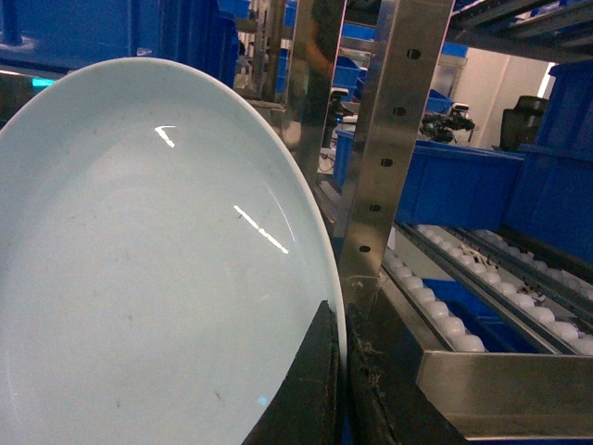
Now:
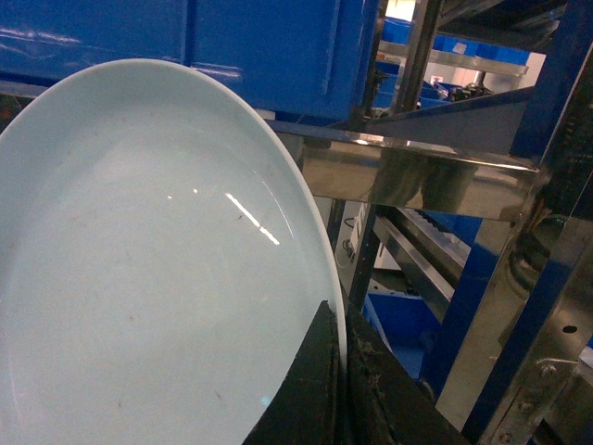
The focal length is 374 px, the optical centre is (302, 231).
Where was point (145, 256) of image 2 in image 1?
moved
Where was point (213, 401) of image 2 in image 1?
moved
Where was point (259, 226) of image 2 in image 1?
moved
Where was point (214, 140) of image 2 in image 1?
moved
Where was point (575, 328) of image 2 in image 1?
[369, 248]
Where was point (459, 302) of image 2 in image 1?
hidden
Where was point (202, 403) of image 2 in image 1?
moved
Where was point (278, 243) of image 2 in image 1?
moved
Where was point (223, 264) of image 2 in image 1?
moved
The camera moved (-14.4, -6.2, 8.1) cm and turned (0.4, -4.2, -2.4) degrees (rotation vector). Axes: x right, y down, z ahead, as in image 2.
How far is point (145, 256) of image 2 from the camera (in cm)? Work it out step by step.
Same point in image 1: it moved, so can't triangulate
Depth by eye ≈ 13.5 cm
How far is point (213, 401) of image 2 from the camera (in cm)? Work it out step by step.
Same point in image 1: it moved, so can't triangulate
Depth by eye ≈ 11.8 cm
